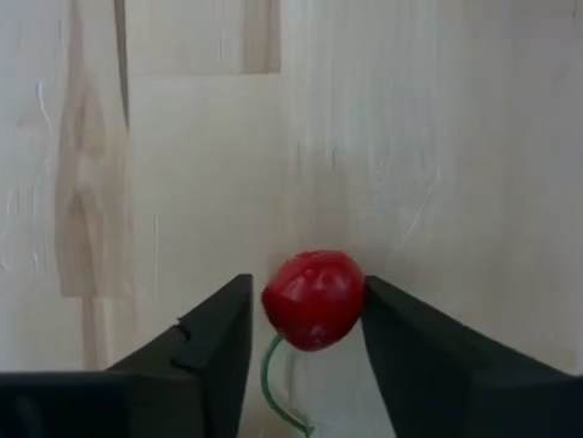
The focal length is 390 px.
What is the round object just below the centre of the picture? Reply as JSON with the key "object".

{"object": "cherry"}

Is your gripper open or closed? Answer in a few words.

Partly closed, around an object.

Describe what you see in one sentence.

A shiny red cherry with a curved green stem sits between two black gripper fingers above a pale wooden surface.

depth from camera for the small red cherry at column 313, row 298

The camera is 9.6 centimetres from the small red cherry at column 313, row 298.

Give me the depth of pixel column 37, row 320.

I'd say 11.2 centimetres.

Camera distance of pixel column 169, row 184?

Roughly 11.2 centimetres from the viewpoint.

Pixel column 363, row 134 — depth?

Approximately 11.2 centimetres.

